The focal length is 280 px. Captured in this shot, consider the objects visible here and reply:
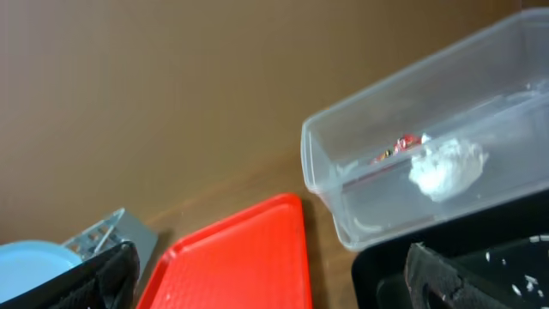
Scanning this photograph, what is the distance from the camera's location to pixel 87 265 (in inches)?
2.84

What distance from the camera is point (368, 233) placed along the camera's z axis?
33.0 cm

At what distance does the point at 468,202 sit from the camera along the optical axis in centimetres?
29.4

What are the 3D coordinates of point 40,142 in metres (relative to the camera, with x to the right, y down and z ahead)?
(-0.558, -0.029, 0.665)

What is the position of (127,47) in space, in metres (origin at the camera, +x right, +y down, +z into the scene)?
(-0.290, -0.214, 0.555)

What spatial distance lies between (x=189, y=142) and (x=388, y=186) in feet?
1.558

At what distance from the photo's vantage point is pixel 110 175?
0.707 m

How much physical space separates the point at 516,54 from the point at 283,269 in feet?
1.392

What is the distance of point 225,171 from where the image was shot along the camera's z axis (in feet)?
2.272

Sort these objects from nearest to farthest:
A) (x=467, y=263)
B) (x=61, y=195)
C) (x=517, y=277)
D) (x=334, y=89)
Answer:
(x=517, y=277) < (x=467, y=263) < (x=334, y=89) < (x=61, y=195)

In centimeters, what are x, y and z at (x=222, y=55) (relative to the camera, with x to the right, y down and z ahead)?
(-9.9, -19.7, 55.7)

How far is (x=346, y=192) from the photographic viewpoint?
0.966ft

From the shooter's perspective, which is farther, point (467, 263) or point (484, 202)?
point (484, 202)

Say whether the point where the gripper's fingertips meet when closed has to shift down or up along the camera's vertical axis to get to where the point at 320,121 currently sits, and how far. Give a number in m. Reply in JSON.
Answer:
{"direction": "up", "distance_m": 0.084}

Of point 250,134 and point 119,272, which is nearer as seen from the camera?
point 119,272

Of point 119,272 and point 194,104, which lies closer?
point 119,272

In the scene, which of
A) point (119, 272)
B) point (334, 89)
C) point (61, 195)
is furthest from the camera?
point (61, 195)

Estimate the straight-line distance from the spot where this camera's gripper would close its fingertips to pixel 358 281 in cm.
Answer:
19.8

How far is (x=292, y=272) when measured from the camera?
13.73 inches

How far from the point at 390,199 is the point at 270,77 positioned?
346 millimetres

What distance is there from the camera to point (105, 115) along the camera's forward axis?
0.628m

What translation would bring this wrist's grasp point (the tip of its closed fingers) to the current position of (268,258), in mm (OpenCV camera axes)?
(-4, 113, 297)

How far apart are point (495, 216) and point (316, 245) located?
0.197 meters

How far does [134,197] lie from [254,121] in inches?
15.62

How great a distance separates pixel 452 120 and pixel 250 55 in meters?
0.373

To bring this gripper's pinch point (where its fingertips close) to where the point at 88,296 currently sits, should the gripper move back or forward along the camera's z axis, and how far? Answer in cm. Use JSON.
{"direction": "back", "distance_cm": 2.5}

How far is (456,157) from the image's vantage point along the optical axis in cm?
30.2
